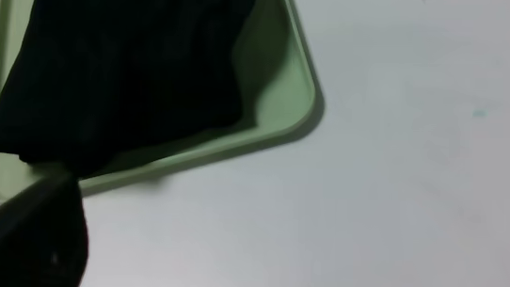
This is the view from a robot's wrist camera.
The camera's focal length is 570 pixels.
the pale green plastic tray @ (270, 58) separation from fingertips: 22.8cm
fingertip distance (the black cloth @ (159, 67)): 20.0cm
